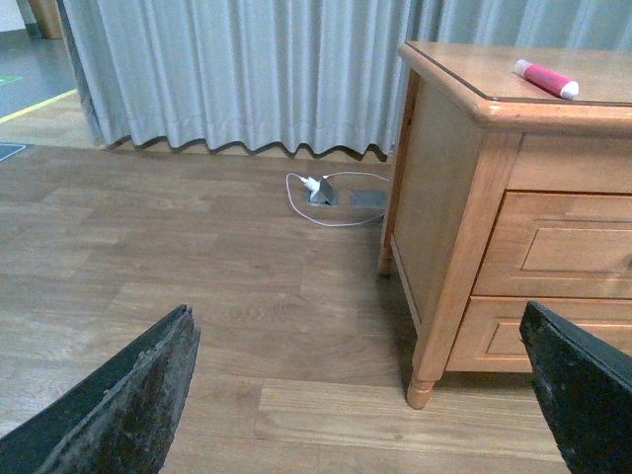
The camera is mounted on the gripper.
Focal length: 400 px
In the gripper's forward direction, the gap from the tips to the pink marker measures 32cm.
To bring the tool in line with the pink marker, nudge it right.
In image space, the end effector points at the pink marker after moving up.
